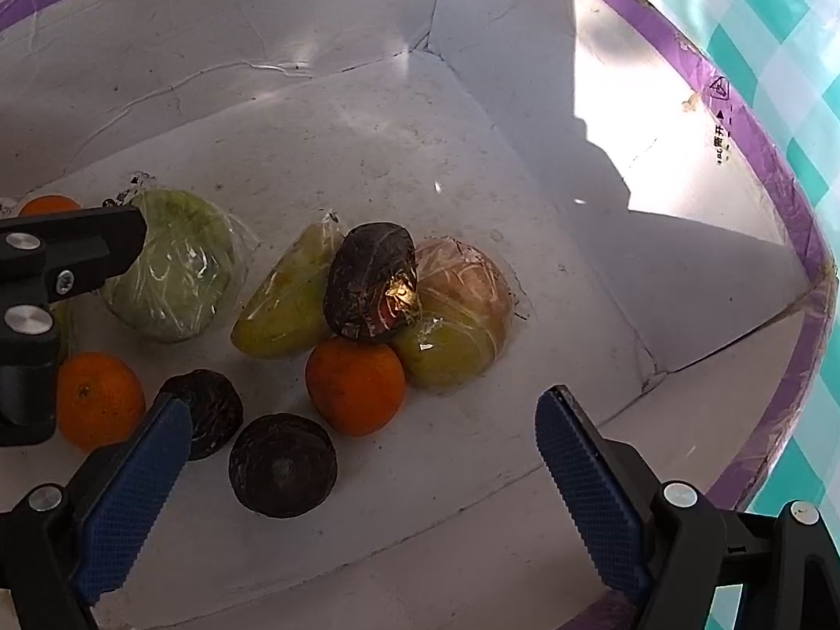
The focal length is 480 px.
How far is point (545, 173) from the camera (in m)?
0.237
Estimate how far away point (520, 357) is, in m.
0.203
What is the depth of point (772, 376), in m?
0.108
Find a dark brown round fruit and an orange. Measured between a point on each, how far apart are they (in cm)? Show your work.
Dark brown round fruit: at (208, 392), depth ≈ 16.8 cm
Orange: at (356, 381), depth ≈ 16.4 cm
Gap across the image ≈ 5.6 cm
Depth gap = 16.8 − 16.4 = 0.4 cm
Straight-line distance = √(gap across the image² + depth gap²) = √(5.6² + 0.4²) = 5.6 cm
